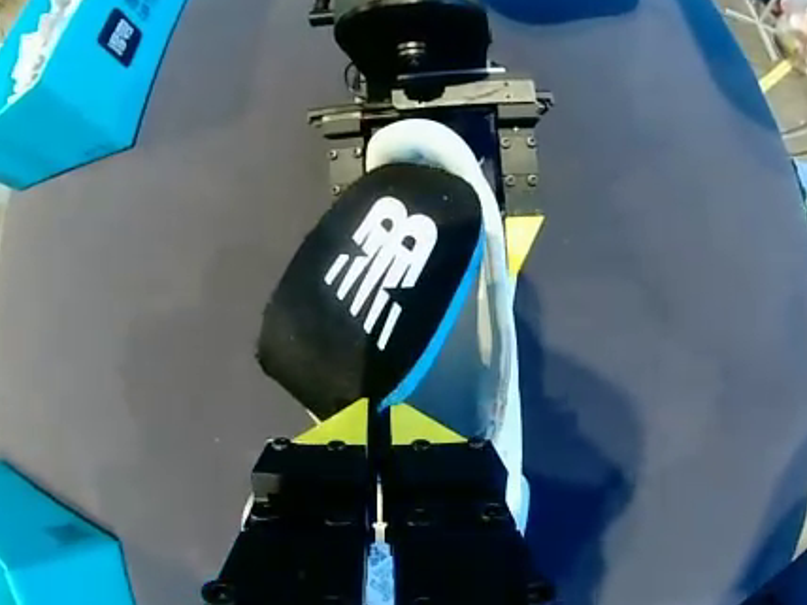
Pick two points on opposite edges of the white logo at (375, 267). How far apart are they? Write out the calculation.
True size ≈ 3.6 cm
Edge pixels: (352, 316), (405, 209)
Apparent size = √((405 − 352)² + (316 − 209)²) = 119 px
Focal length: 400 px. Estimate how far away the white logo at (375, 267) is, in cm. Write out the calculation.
Depth = focal length × true size / apparent size = 400 × 3.6 / 119 = 12.1 cm
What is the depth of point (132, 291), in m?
0.31
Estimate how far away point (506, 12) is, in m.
0.30
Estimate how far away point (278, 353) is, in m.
0.12
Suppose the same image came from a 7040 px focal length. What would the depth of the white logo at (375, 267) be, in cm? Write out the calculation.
Depth = focal length × true size / apparent size = 7040 × 3.6 / 119 = 213.0 cm
